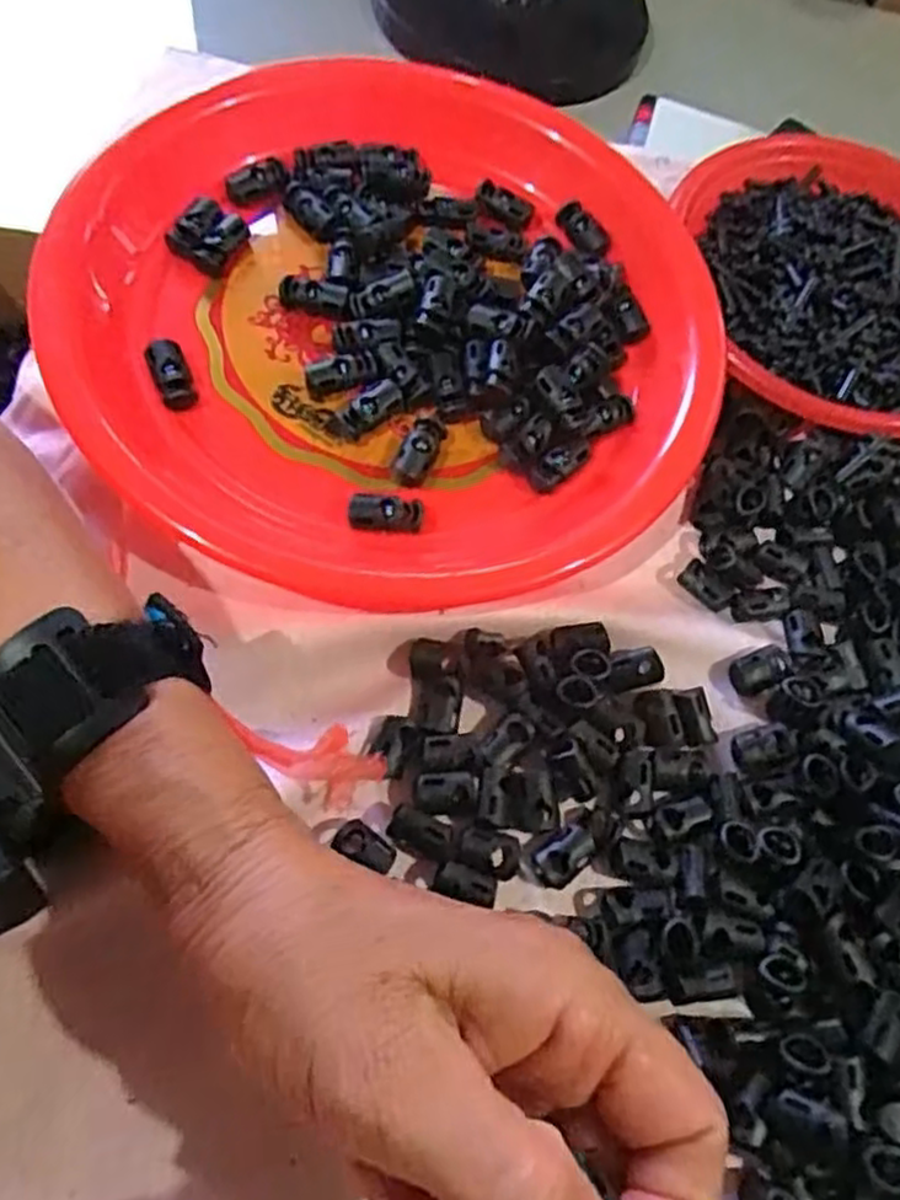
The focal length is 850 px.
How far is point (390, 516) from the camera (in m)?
0.307
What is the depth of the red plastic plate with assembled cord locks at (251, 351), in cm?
33.6
